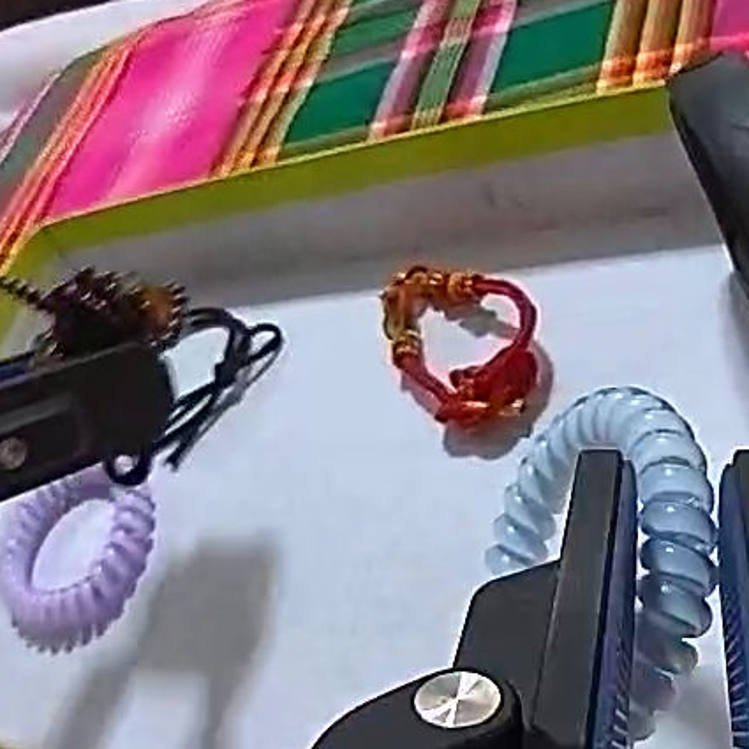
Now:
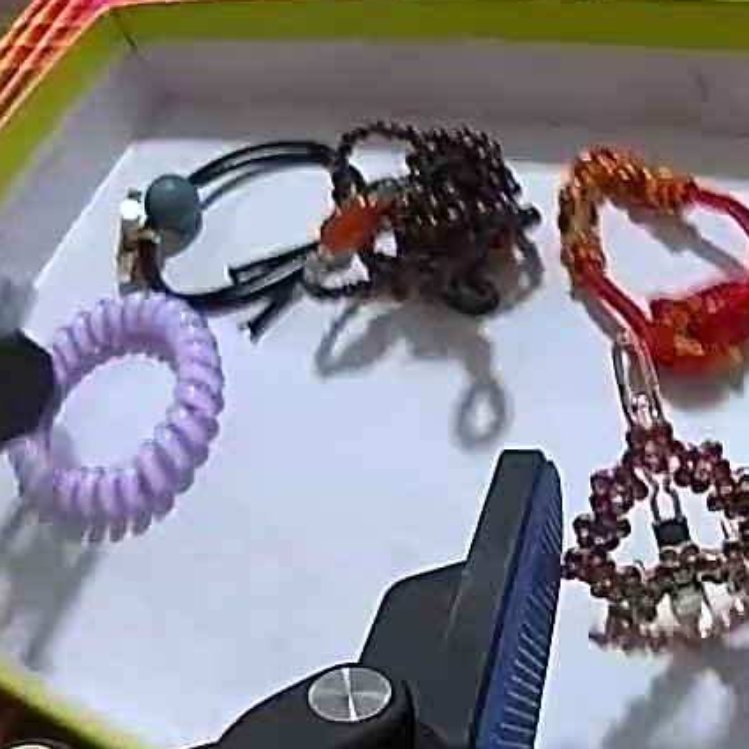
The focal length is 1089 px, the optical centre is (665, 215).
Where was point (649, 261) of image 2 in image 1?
[460, 347]
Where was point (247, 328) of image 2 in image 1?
[168, 463]
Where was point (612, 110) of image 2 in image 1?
[424, 233]
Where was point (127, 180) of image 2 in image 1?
hidden
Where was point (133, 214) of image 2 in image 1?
hidden
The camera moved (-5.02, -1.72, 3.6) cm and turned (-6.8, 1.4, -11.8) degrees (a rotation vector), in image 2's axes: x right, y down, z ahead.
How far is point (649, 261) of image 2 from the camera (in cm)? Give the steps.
Match in image 1: (460, 347)
Lens distortion: small
With the camera's turn undone = (460, 347) rotated by (6.8, -1.4, 11.8) degrees = (424, 171)
Shift in x = 424 - 649 = -225 px
Pixels from centre = 424 - 665 = -241 px
Depth = (focal length · move right - pixels from centre · move ahead) / shift = (1089 · (-5.02) - (-241) · 3.6) / (-225) = (-5466.78 - (-867.6)) / (-225) = -4599.18 / (-225) = 20.4 cm
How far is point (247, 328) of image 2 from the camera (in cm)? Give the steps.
Match in image 1: (168, 463)
Lens distortion: too large to triangulate
Estimated depth ≈ 20.7 cm
